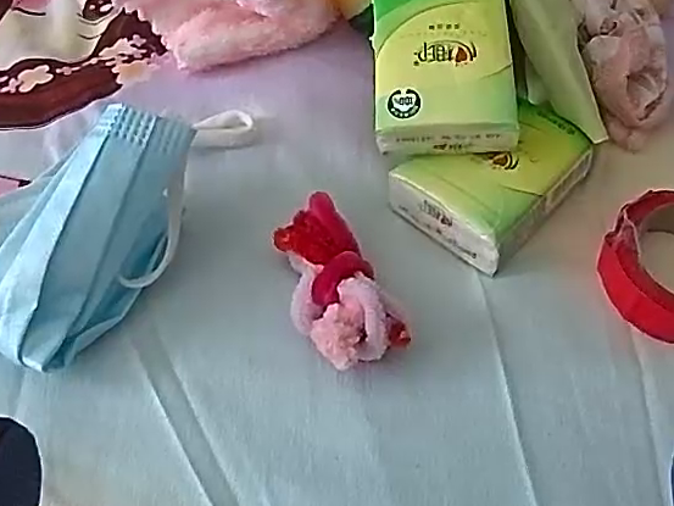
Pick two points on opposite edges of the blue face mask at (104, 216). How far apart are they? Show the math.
Actual size ≈ 4.8 cm
Edges: (64, 159), (151, 282)
Size in pixels = √((151 − 64)² + (282 − 159)²) = 151 px
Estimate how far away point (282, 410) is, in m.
0.215
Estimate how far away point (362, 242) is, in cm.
25.8
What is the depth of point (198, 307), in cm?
23.9
